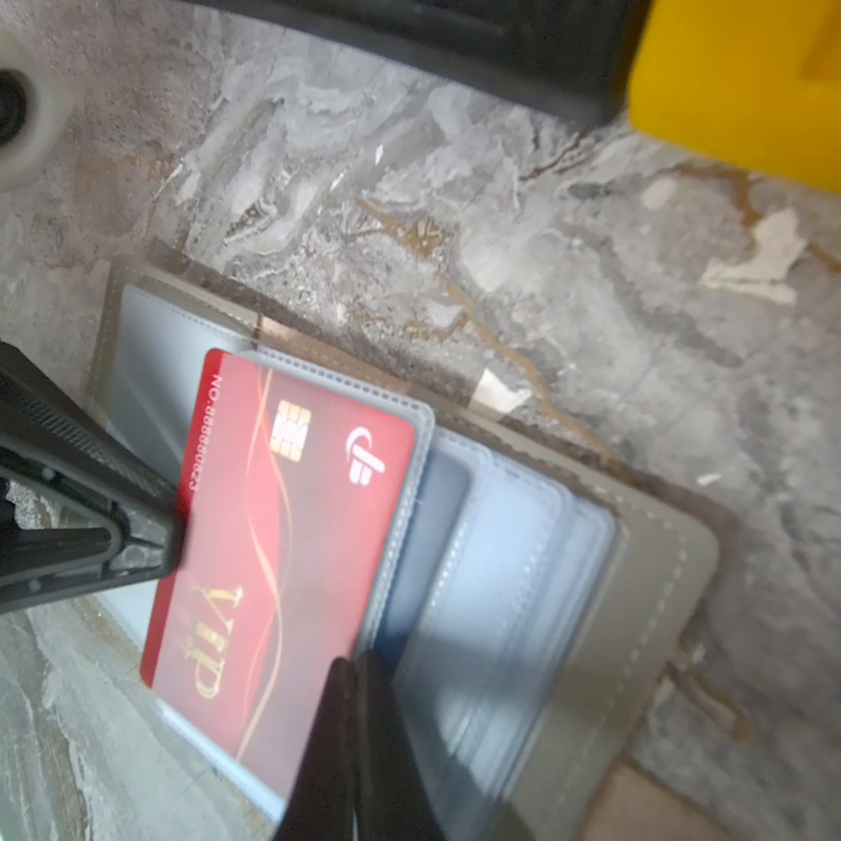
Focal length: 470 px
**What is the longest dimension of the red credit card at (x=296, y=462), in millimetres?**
Roughly 84 mm.

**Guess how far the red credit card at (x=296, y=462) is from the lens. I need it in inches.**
Roughly 3.9 in from the viewpoint.

